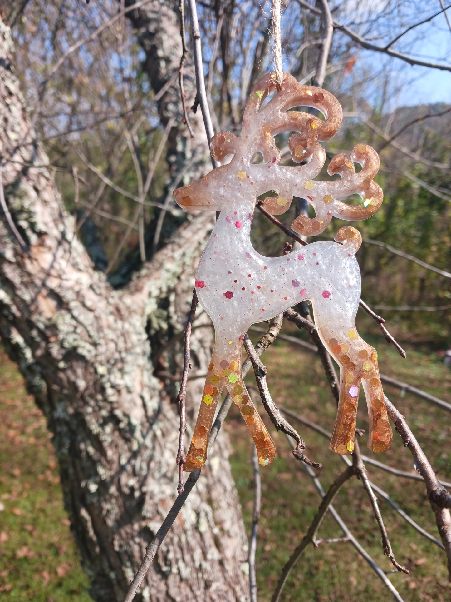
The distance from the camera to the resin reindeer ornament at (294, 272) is 17.7 cm.
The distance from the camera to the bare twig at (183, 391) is 15.2 cm.
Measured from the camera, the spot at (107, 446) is 26.2 cm away.
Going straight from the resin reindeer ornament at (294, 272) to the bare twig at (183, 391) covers 5.7 cm.
